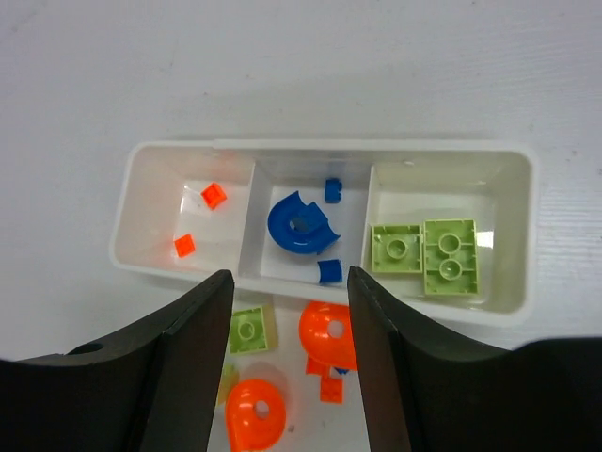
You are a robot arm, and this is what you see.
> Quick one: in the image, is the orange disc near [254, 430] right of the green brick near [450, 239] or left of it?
Left.
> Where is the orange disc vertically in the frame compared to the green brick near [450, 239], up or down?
Down.
